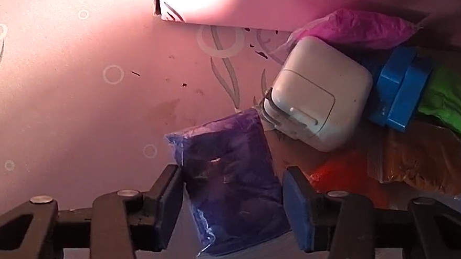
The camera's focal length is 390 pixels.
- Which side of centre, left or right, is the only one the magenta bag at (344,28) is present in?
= right
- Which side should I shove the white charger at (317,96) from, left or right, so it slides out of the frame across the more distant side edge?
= right
